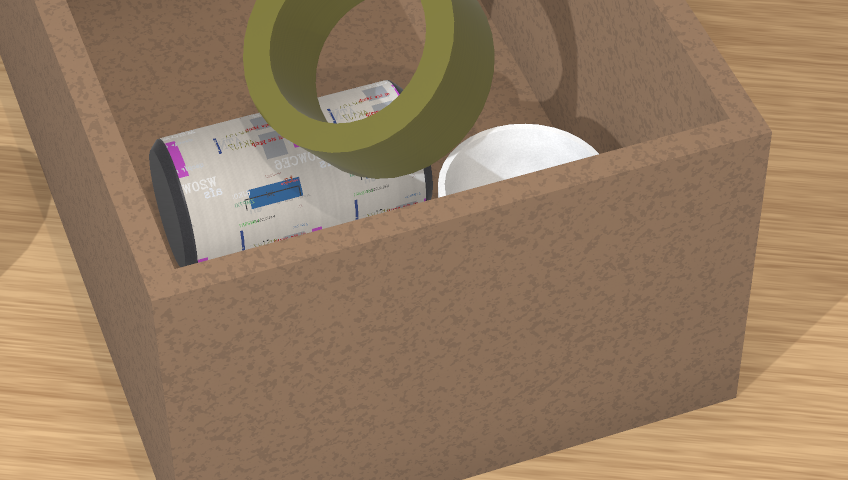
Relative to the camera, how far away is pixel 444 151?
3.623 ft

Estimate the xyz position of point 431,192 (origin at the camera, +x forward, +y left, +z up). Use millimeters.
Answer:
(1164, -4, 22)

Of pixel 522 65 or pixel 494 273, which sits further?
pixel 522 65

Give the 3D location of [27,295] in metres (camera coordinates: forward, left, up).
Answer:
(1.165, 0.188, -0.026)

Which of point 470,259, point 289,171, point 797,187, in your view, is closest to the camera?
point 470,259

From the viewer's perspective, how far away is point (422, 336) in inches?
39.67

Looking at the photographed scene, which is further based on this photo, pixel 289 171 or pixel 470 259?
pixel 289 171

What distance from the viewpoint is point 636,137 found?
3.664 ft

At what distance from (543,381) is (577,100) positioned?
182 mm

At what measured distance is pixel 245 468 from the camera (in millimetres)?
1028

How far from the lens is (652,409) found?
1102 mm

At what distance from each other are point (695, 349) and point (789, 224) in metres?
0.137

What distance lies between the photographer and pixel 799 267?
1.173 m

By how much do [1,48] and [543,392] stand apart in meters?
0.371

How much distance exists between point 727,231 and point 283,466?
0.211 metres

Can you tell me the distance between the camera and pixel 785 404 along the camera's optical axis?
1116mm

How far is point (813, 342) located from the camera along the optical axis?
1141 mm

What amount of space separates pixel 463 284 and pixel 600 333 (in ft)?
0.276

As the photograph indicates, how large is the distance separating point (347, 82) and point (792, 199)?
234 mm

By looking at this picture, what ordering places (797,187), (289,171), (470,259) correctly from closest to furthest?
(470,259), (289,171), (797,187)

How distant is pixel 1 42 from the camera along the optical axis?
125.3 cm

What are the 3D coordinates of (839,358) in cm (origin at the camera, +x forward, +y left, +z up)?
(113.4, -19.1, -5.5)
